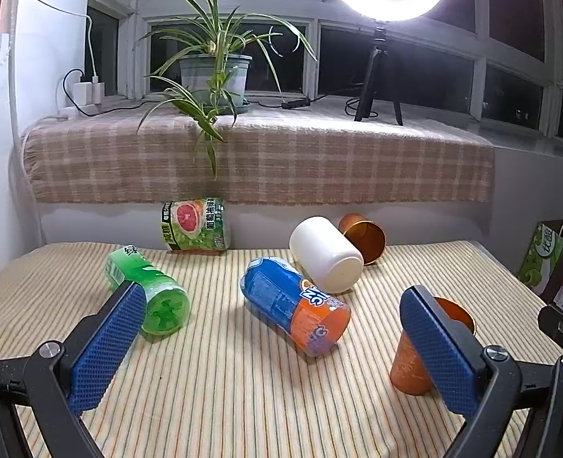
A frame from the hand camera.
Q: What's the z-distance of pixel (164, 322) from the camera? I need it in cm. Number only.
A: 31.3
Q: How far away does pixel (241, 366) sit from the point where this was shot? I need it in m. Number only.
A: 0.295
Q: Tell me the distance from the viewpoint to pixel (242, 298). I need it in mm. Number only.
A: 394
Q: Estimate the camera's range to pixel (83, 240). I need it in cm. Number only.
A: 50.4
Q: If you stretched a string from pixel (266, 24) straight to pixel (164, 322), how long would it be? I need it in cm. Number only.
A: 115.9
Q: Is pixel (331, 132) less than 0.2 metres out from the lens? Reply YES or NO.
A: NO.
